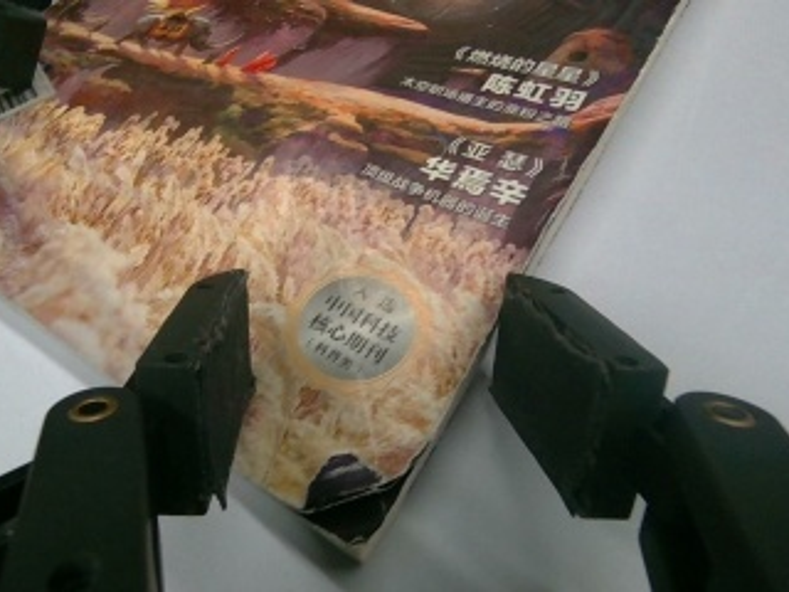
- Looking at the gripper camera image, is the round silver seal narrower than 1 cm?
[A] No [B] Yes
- A
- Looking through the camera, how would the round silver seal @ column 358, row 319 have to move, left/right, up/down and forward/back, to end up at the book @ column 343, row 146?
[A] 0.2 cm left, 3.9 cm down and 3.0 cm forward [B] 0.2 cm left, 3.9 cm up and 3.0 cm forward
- B
